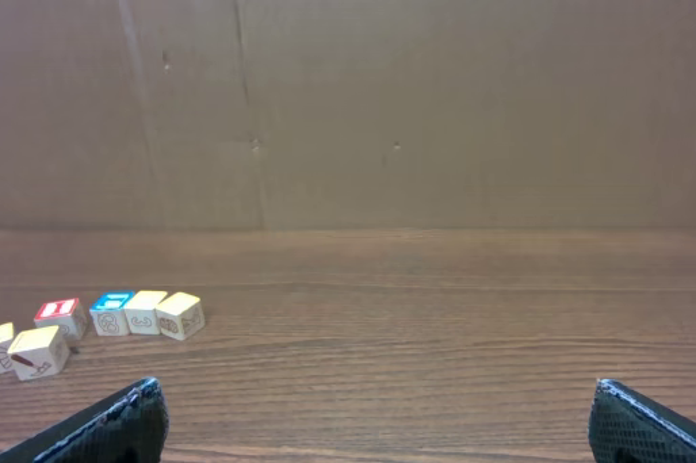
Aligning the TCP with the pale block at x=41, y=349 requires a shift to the left.
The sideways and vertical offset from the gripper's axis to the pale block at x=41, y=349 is 0.275 m left and 0.157 m down.
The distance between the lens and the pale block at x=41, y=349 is 0.356 m.
